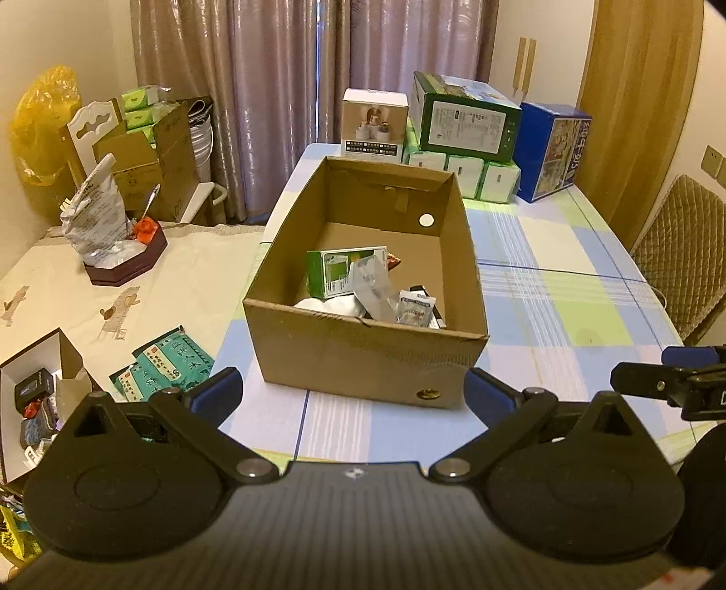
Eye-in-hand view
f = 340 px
Give me the depth of the spot at pixel column 288, row 260.
[1] 32.0 inches
[2] 16.0 inches
[3] 64.0 inches
Answer: 2
Where along the depth axis is the spot at pixel column 492, row 160, counting from the camera?
[1] 25.3 inches
[2] 17.0 inches
Answer: 1
Find the depth of the spot at pixel column 429, row 338.
[1] 16.3 inches
[2] 24.2 inches
[3] 10.9 inches
[4] 7.4 inches
Answer: 3
